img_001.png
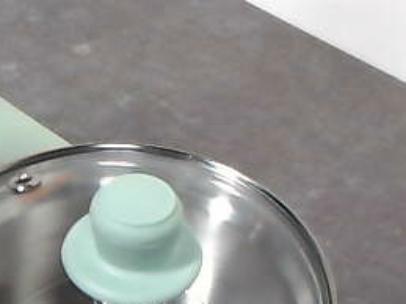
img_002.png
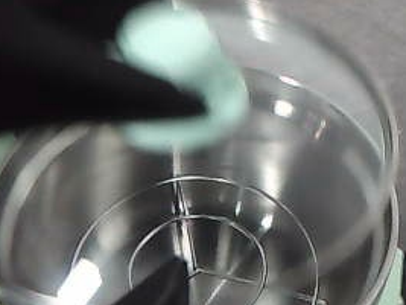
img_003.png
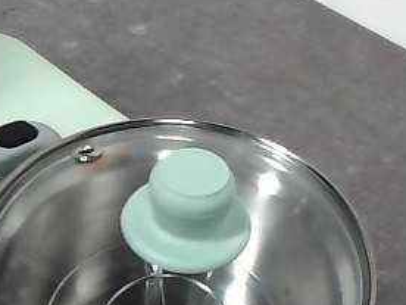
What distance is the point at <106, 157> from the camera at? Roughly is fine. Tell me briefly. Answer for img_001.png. 31 cm or so.
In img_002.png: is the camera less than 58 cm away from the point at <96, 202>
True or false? True
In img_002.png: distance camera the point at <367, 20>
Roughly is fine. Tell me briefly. Estimated at 58 cm.
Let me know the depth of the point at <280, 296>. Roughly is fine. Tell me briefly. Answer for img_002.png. Somewhere near 31 cm.
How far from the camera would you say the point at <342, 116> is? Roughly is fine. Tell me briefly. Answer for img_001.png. About 63 cm.
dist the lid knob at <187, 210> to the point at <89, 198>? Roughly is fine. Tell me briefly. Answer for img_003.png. Close to 9 cm.
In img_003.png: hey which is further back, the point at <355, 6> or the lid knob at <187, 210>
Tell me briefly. Looks like the point at <355, 6>.
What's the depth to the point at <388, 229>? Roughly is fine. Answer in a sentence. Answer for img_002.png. It's 26 cm away.
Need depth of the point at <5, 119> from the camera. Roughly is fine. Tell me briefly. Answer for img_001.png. Depth: 42 cm.
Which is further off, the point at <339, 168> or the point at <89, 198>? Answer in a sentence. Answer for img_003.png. The point at <339, 168> is the farther one.
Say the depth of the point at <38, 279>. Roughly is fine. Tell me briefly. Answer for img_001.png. 31 cm or so.
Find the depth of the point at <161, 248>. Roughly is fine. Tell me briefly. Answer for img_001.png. Around 23 cm.
